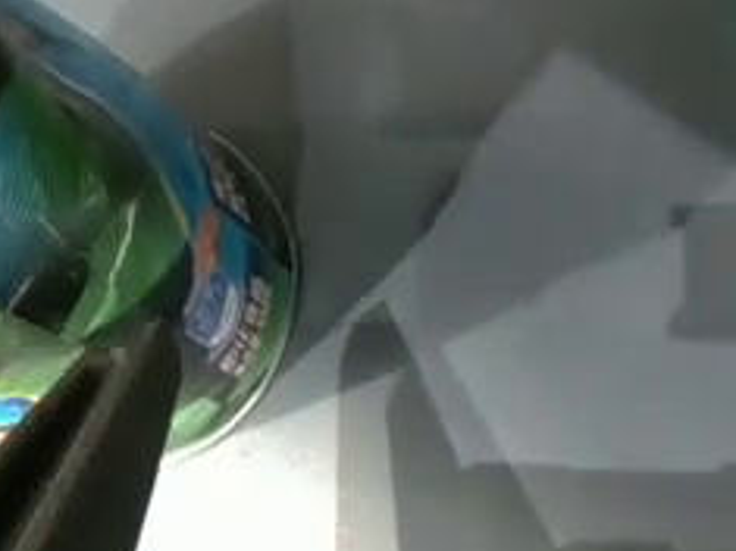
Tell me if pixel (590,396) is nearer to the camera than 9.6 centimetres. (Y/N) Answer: N
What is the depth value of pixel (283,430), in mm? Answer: 205 millimetres.
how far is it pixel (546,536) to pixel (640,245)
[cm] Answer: Estimated: 6.0 centimetres.
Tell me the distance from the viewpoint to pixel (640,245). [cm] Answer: Roughly 19.9 centimetres from the viewpoint.
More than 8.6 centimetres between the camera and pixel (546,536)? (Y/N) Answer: Y
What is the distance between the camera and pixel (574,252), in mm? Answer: It's about 202 millimetres away.
